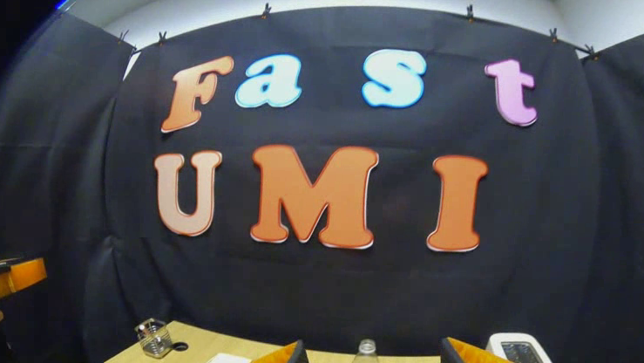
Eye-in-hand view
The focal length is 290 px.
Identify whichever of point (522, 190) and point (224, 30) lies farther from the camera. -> point (224, 30)
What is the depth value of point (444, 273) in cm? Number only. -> 68.4
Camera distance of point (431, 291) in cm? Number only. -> 68.4
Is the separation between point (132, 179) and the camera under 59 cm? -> no
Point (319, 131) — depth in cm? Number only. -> 77.9
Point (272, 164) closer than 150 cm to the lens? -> yes
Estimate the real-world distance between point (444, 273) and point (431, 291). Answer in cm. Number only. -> 7.2
